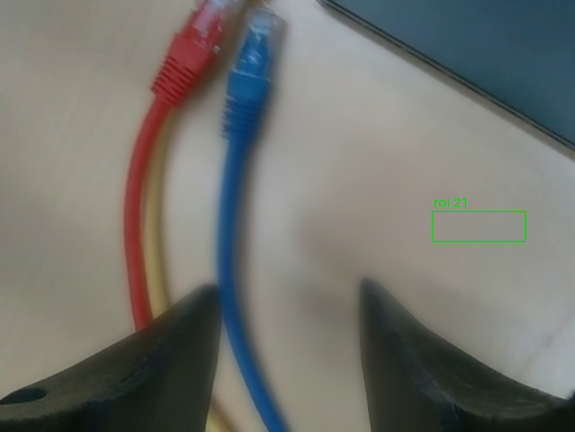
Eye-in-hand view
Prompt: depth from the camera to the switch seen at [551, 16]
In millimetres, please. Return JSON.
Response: {"result_mm": 143}

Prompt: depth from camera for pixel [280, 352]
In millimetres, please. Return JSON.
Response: {"result_mm": 205}

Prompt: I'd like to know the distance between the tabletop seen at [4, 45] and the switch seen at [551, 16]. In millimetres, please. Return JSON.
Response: {"result_mm": 190}

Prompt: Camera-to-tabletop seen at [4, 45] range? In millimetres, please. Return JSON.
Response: {"result_mm": 208}

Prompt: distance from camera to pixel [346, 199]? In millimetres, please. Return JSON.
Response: {"result_mm": 188}

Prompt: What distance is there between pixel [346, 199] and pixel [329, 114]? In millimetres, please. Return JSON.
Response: {"result_mm": 30}

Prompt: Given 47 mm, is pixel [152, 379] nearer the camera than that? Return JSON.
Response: {"result": false}

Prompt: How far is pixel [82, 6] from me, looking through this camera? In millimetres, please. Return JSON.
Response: {"result_mm": 198}

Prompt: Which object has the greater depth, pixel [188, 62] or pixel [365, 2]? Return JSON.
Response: {"result": "pixel [188, 62]"}

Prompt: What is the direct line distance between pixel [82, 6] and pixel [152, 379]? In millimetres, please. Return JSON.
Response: {"result_mm": 160}

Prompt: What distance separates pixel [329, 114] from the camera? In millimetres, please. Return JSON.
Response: {"result_mm": 184}

